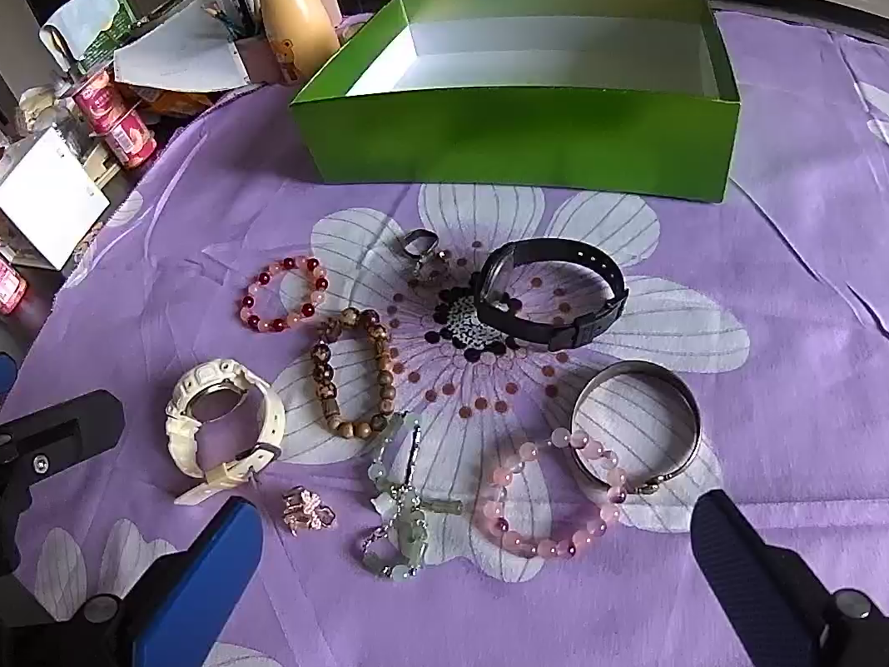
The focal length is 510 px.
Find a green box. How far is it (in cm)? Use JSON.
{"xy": [475, 52], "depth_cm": 42.7}
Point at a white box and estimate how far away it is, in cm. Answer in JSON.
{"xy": [50, 198], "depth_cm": 36.1}
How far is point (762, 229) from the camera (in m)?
0.266
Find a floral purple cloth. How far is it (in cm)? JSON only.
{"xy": [854, 326], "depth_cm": 22.2}
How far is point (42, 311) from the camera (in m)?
0.365
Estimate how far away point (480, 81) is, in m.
0.395
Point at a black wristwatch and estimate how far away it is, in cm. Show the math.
Position in the image: (489, 285)
Edge pixels: (482, 268), (621, 314)
Size in the image = √((621 - 482)² + (314 - 268)²) = 146 px
Actual size ≈ 7.1 cm
Distance = focal length · actual size / size in the image = 510 · 7.1 / 146 = 24.8 cm
